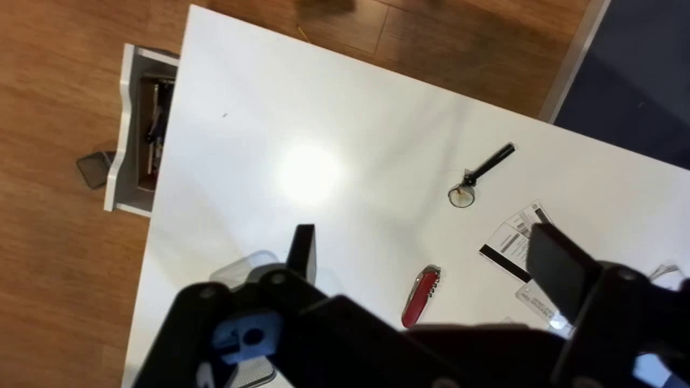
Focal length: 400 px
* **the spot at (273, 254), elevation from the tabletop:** 0mm
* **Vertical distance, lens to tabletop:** 474mm
